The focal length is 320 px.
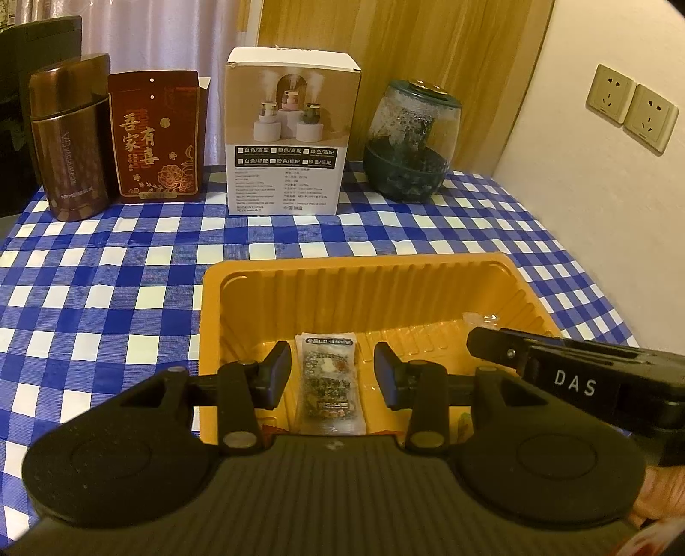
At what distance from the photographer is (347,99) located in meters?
0.296

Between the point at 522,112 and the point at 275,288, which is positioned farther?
the point at 522,112

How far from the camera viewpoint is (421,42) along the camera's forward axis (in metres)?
0.389

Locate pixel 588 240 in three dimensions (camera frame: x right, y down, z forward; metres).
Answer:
(0.441, -0.052, 0.421)

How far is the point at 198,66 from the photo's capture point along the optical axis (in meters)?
0.954

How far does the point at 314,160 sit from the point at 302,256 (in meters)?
0.109

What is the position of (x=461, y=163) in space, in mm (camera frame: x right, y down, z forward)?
(258, -217, 584)

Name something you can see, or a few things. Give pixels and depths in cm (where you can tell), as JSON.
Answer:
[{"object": "orange plastic tray", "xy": [364, 262], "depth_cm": 24.7}, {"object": "clear wrapper", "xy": [481, 319]}, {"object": "brown flask", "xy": [71, 141]}, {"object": "blue checked tablecloth", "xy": [107, 278], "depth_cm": 25.9}, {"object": "white carton", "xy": [291, 132], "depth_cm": 31.1}, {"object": "printed snack packet", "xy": [328, 385], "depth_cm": 21.1}]

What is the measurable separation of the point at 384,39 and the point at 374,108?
11.5cm

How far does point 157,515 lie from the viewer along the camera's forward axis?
35mm

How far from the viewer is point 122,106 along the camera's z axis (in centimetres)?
25.9

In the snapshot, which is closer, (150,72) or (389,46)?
(150,72)

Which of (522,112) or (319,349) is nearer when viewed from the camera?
(319,349)

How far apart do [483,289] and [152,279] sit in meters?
0.322

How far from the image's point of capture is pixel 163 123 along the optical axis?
0.290m

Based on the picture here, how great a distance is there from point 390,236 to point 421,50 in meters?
0.311

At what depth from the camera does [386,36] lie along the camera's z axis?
37.4cm

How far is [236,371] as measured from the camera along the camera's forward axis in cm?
9.2
